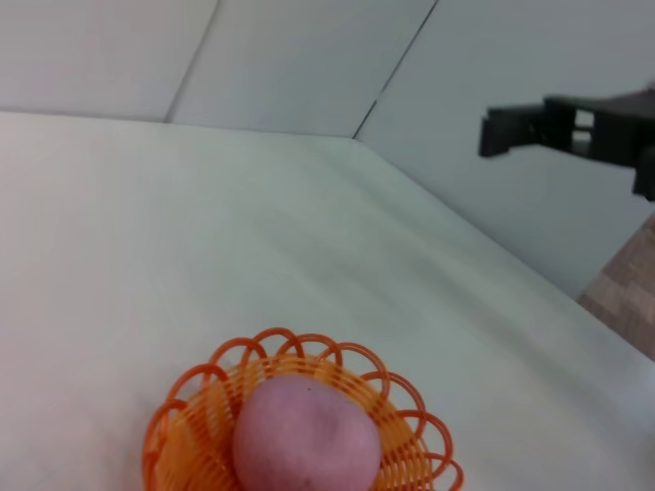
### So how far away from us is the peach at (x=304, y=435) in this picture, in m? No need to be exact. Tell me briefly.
I'd say 0.26 m.

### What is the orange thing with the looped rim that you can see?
It's a woven-style basket.

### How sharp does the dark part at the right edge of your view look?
It looks blurry and out of focus.

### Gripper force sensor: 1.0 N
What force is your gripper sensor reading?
1.0 N

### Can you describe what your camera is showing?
A rounded pink object sits in an orange woven basket on a white surface, with pale panels behind it and a blurry dark gripper part at the upper right.

